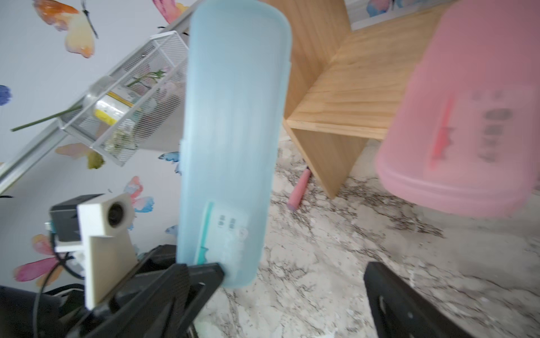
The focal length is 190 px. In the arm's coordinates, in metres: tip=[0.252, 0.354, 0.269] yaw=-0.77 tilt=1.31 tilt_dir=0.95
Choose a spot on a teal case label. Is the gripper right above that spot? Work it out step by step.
Teal case label: at (230, 228)
Where the gripper would land: below the picture
Error right in the picture ≈ -0.047 m
Error up in the picture ≈ 0.045 m
Picture right, in the arm's axes = (cos(yaw), sin(yaw)) = (cos(-0.77), sin(-0.77)) = (0.718, -0.696)
Picture up, in the arm's axes = (-sin(yaw), cos(yaw)) = (0.696, 0.718)
Move = error right × picture right + error up × picture up = -0.047 × (0.718, -0.696) + 0.045 × (0.696, 0.718) = (-0.002, 0.065) m
Target = tip + move = (0.252, 0.354) + (-0.002, 0.065) = (0.250, 0.419) m
Distance to move = √((-0.002)² + 0.065²) = 0.065 m
Lined up (within 0.02 m)? 0.065 ≥ 0.02, so no
